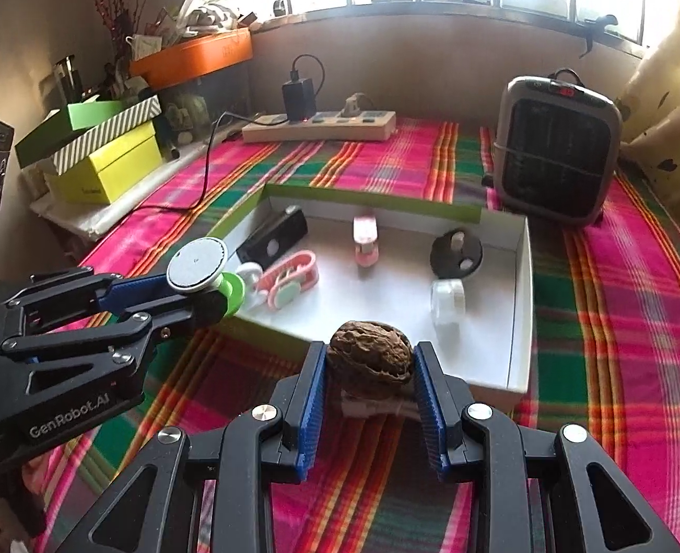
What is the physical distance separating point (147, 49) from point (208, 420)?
0.695 m

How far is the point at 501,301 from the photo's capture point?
8.03 inches

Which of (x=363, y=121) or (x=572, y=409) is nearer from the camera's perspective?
(x=572, y=409)

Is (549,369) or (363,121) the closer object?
(549,369)

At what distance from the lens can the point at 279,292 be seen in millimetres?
221

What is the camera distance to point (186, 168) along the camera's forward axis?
1.543 feet

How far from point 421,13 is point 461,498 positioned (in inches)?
25.34

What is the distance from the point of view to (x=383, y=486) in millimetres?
136

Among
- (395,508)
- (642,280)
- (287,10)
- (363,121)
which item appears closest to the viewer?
(395,508)

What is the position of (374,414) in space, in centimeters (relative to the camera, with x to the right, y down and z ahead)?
(1.8, 7.6, 16.5)

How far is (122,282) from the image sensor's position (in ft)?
0.450

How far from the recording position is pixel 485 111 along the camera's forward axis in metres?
0.473

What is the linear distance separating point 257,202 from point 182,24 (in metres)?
0.468

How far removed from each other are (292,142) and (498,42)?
39.2cm

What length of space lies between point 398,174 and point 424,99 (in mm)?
275

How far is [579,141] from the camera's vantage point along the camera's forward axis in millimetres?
195

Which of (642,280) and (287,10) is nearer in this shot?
(642,280)

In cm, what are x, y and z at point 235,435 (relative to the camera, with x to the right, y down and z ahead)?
(-2.6, 3.8, 6.9)

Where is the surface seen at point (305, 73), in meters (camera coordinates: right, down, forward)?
(-0.079, -0.418, 0.572)

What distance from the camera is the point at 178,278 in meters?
0.139

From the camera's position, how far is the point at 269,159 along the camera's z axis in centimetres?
43.7

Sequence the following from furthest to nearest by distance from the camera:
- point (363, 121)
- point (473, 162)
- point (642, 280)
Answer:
point (363, 121) → point (473, 162) → point (642, 280)

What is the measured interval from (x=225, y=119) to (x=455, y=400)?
2.333 ft
